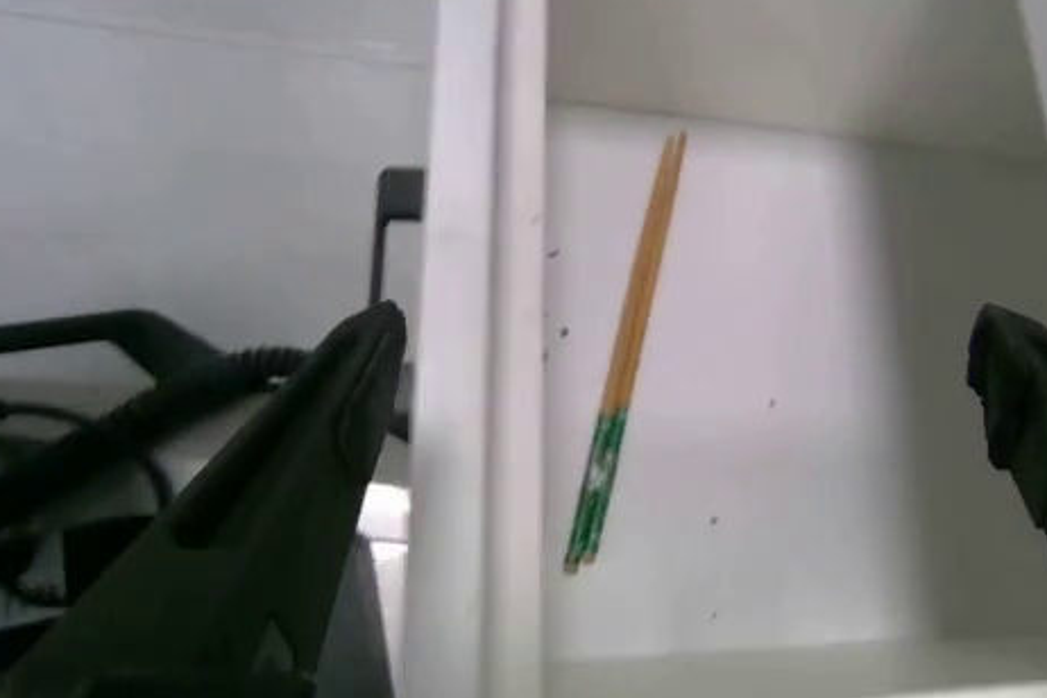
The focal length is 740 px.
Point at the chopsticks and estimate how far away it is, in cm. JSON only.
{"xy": [626, 356], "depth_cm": 36.3}
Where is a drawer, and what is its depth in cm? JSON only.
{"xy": [486, 277], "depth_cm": 19.5}
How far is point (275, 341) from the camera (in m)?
0.696
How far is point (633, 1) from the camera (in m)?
0.323
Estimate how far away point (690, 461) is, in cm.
35.3
